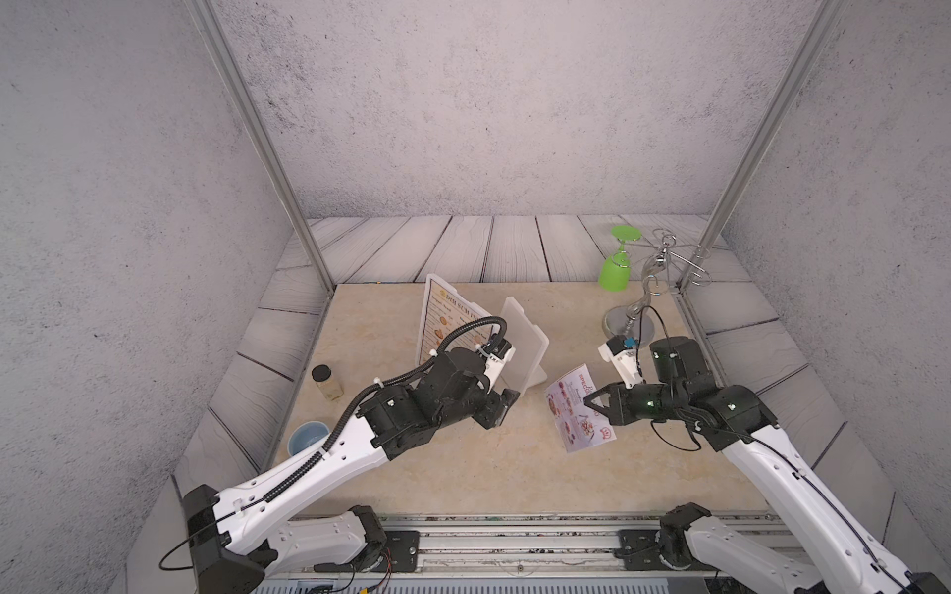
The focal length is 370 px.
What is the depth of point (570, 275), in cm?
125.4
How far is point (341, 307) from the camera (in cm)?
121.2
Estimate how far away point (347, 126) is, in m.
0.891
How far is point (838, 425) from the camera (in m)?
0.725
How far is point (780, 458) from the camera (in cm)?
44.6
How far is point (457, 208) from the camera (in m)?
1.064
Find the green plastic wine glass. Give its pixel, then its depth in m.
(615, 271), 1.024 m
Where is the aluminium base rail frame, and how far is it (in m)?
(495, 553), 0.758 m
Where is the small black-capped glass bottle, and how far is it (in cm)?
(321, 373), 91.0 cm
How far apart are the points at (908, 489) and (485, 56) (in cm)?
109.2
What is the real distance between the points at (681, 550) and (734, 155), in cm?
90.5
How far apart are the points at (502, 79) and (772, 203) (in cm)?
69.4
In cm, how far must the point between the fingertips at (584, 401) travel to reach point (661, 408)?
15.0
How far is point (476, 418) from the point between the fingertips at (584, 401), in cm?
22.1
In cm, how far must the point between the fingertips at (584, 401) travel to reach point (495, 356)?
23.2
